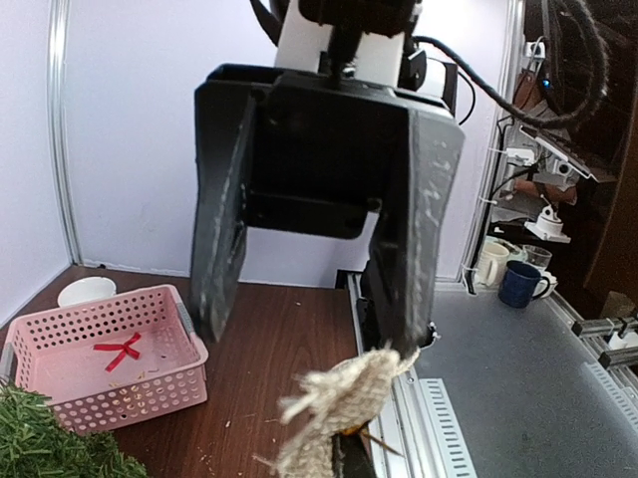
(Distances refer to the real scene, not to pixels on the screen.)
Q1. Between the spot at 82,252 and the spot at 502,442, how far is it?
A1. Approx. 101.9 centimeters

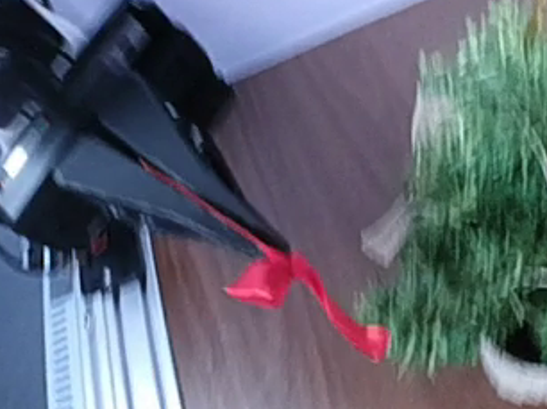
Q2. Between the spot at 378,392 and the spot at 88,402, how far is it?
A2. Approx. 25.3 centimeters

